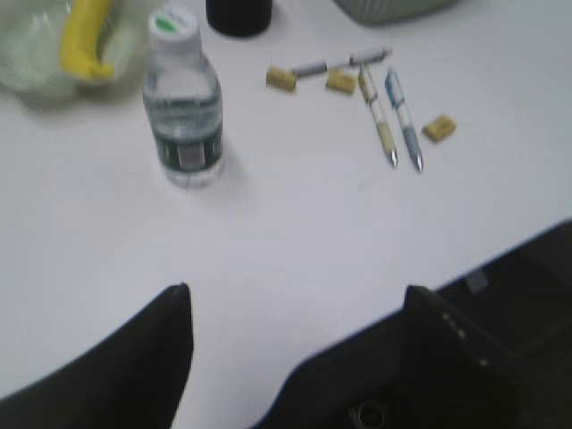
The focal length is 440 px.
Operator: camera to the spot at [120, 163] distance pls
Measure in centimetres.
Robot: 41.3 cm
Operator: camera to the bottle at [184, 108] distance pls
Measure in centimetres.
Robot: 31.4 cm
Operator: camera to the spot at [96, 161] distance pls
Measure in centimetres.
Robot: 41.1 cm
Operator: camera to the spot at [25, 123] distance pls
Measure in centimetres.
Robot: 42.5 cm
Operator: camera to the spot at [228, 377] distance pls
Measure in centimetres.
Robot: 32.9 cm
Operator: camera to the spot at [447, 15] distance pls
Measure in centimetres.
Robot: 57.6 cm
